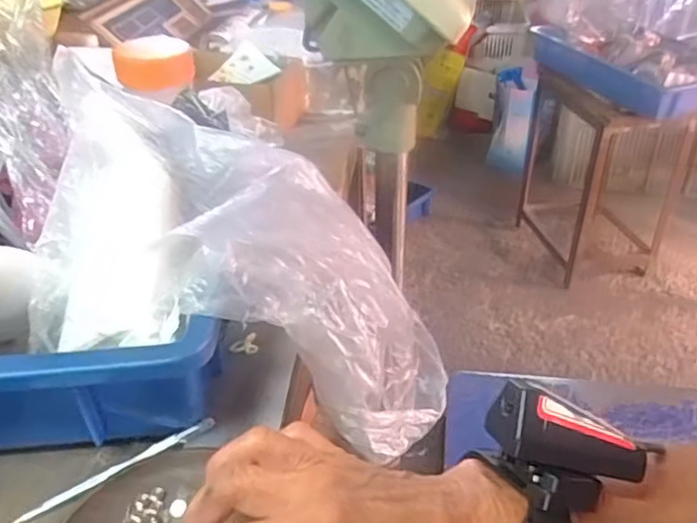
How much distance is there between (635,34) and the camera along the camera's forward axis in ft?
4.663

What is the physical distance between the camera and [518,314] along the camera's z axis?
4.737 feet

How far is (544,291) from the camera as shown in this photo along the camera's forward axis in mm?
1512

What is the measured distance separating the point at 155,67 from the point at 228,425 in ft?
1.169

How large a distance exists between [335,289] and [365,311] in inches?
1.18

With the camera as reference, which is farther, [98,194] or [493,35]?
[493,35]

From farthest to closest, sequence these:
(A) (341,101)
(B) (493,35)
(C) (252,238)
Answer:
1. (B) (493,35)
2. (A) (341,101)
3. (C) (252,238)

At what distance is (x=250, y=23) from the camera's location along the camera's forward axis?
1095 mm

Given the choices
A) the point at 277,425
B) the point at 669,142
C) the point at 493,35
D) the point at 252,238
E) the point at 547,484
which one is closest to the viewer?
the point at 547,484

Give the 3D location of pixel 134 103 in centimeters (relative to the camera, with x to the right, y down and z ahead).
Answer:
(-15.2, -11.3, 45.0)

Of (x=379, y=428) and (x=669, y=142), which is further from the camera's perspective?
(x=669, y=142)

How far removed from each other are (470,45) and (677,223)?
98.5 centimetres

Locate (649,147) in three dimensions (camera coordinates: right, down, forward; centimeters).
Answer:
(89.1, -33.8, 175.1)

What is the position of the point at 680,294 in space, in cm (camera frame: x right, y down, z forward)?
(82.1, 8.2, 147.3)

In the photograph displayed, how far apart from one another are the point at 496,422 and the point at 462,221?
1560 millimetres

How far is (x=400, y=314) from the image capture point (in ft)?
1.480

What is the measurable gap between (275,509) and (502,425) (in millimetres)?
106

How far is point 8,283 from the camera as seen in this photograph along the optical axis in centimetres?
35.2

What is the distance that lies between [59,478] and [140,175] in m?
0.187

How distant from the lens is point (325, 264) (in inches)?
14.75

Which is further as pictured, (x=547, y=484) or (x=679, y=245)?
(x=679, y=245)

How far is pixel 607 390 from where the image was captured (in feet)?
3.413

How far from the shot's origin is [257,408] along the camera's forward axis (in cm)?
39.3
